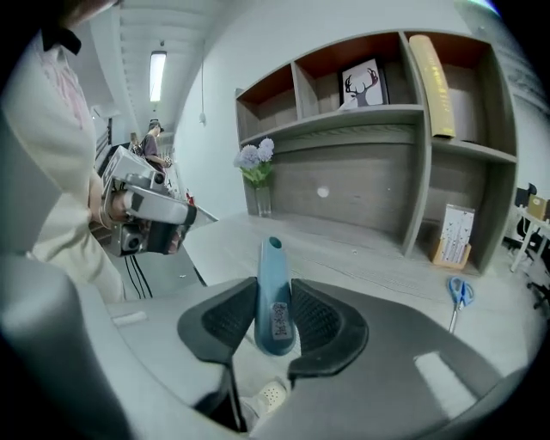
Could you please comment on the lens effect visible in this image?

The image has strong wide-angle, fisheye-style distortion with dark corners.

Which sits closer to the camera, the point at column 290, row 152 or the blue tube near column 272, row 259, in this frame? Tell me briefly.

Should be the blue tube near column 272, row 259.

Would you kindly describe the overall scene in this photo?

A gripper with dark, ridged fingers is holding an object in front of a desk with a wooden shelving unit. The desk and shelves hold a few items, including a vase of flowers, a card in a stand and a picture of a stag. On the left, a person in light clothing is partly visible beside some grey and black equipment.

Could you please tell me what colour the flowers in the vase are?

Pale lavender-blue

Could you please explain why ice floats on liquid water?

Ice floats because water expands as it freezes, making ice less dense than liquid water.

